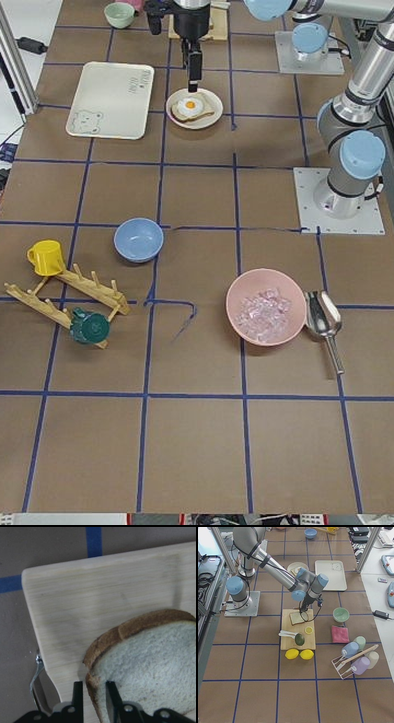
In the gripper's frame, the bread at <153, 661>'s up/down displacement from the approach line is 32 millimetres up.
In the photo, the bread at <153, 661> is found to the right of the gripper.
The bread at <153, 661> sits 146 millimetres from the camera.
